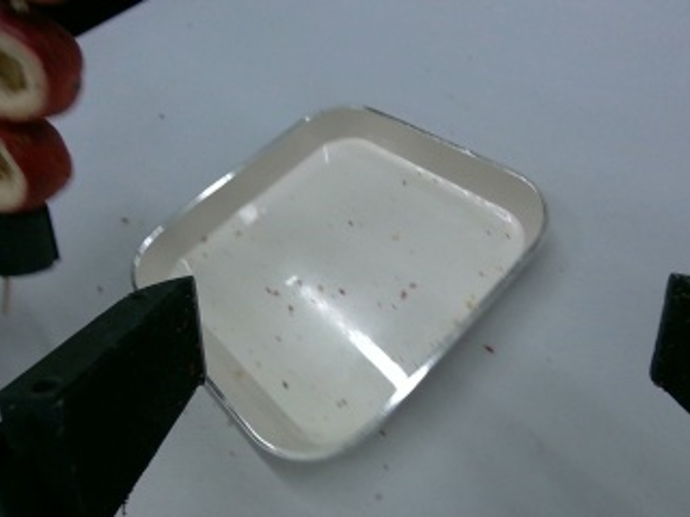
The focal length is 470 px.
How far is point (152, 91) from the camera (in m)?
0.360
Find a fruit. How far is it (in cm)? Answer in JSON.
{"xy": [3, 162], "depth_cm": 13.7}
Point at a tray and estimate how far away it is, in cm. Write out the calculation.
Pixel: (514, 184)
Edges: (205, 382), (478, 157)
Apparent span = √((478 - 205)² + (382 - 157)²) = 354 px
Real span ≈ 15.5 cm
Depth = focal length × real span / apparent span = 470 × 15.5 / 354 = 20.6 cm
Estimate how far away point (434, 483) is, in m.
0.155
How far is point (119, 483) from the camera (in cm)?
6.6
